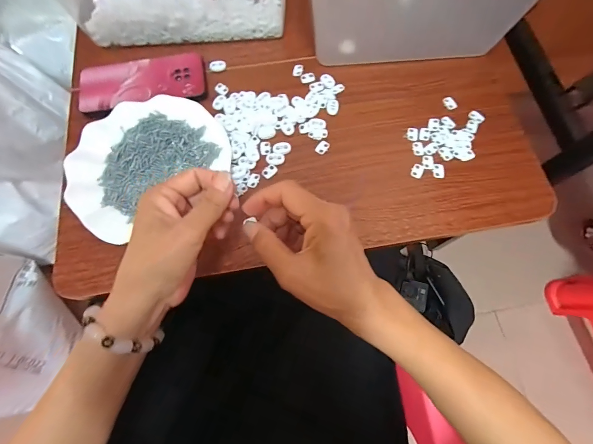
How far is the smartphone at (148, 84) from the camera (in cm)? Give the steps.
Opposite edges: (78, 92), (205, 73)
True size across the line of sight ≈ 17.2 cm
Apparent size = √((205 - 78)² + (92 - 73)²) = 128 px
Focal length ≈ 310 px
Depth = focal length × true size / apparent size = 310 × 17.2 / 128 = 41.7 cm
